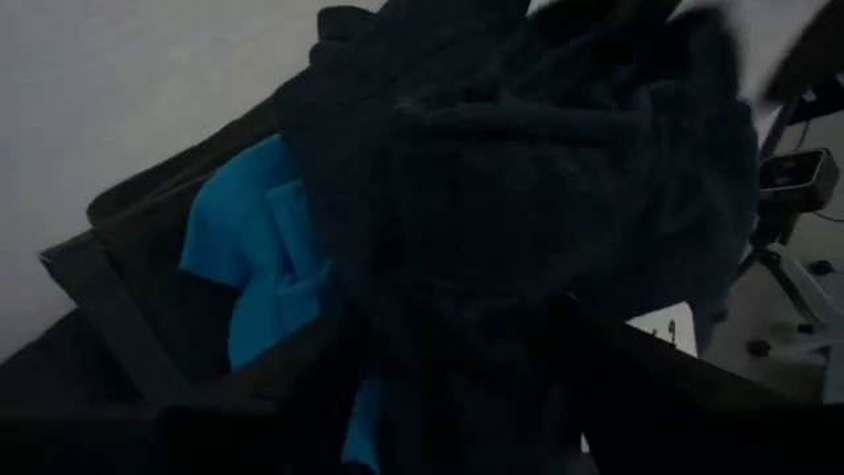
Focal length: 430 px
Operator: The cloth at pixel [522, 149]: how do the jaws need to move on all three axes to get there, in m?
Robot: 0.011 metres right, 0.042 metres up and 0.001 metres back
